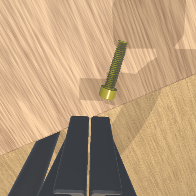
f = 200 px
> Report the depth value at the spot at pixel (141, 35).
~6.8 inches.
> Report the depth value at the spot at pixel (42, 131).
~8.0 inches.
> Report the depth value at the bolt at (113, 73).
~6.8 inches.
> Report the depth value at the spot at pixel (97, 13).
~6.6 inches.
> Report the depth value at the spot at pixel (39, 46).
~6.9 inches.
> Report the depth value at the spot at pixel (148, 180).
~45.6 inches.
